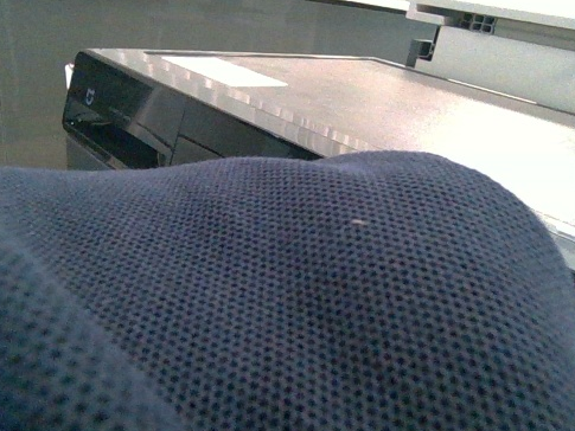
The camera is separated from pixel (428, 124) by 16.5 inches.
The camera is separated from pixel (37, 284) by 2.5 inches.
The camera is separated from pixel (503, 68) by 26.4 inches.
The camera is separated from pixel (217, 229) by 2.9 inches.
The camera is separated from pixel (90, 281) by 2.7 inches.
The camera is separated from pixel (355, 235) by 2.7 inches.
